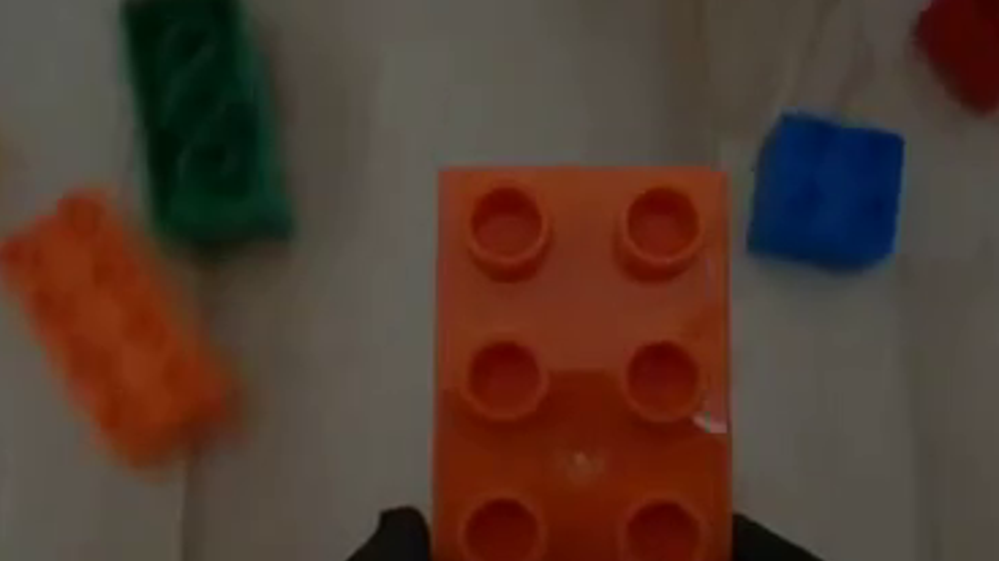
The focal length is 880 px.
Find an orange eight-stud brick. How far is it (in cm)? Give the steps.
Pixel: (581, 401)
Edge pixels: (434, 467), (728, 467)
Span in the image = 728 - 434 = 294 px
Actual span ≈ 3.0 cm
Depth = focal length * actual span / span in the image = 880 * 3.0 / 294 = 9.0 cm
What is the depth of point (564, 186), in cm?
9.3
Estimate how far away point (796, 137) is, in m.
0.22
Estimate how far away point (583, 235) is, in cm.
9.3
